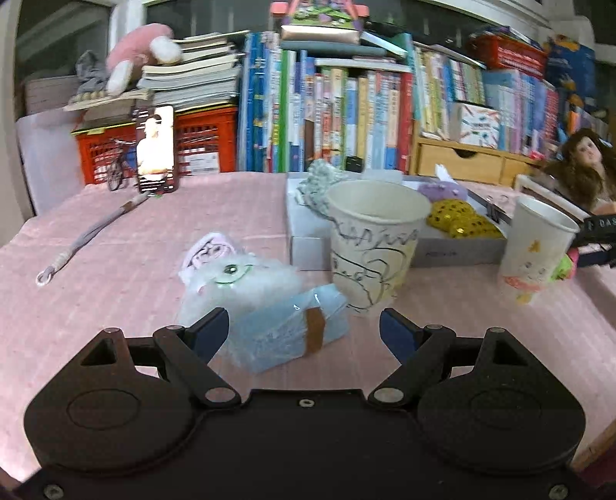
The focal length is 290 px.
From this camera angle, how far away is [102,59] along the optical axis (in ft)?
1.557

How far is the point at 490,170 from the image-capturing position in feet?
1.872

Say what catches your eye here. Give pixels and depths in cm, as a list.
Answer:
- blue packet (292, 330): 17.0 cm
- red crate (200, 141): 50.7 cm

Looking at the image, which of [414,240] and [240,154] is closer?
[414,240]

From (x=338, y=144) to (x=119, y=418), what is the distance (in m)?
0.610

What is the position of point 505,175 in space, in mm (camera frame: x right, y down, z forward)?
(496, -167, 577)

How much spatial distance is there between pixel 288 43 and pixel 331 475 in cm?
61.0

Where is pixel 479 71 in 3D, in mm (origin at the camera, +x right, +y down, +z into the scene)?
(434, -428, 527)

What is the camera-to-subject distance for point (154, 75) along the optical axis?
42.3 cm

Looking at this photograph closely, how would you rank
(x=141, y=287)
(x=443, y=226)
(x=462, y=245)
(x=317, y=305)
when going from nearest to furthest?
(x=317, y=305) < (x=141, y=287) < (x=462, y=245) < (x=443, y=226)

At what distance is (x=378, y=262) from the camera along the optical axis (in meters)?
0.183

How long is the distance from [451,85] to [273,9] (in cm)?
45.5

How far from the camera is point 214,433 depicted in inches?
1.84

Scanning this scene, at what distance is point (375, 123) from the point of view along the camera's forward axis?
573mm

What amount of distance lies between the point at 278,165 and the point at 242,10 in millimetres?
539

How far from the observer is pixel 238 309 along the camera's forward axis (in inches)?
7.02

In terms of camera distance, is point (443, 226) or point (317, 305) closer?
point (317, 305)

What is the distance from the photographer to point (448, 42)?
0.673 metres
